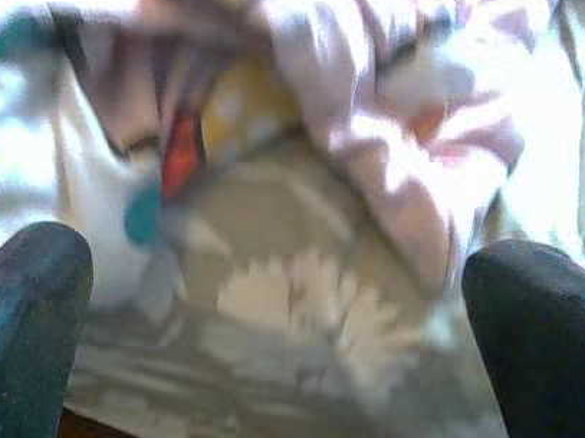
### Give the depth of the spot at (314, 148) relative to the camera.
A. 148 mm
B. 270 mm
B.

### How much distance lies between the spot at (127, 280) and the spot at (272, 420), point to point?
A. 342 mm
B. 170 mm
B.

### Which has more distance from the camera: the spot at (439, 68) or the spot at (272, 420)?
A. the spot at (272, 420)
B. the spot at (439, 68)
A.

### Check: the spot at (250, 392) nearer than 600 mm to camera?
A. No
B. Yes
B.

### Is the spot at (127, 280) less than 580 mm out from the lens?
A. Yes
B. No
A.

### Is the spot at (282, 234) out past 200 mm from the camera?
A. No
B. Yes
B.

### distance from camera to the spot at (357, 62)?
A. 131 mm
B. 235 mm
B.

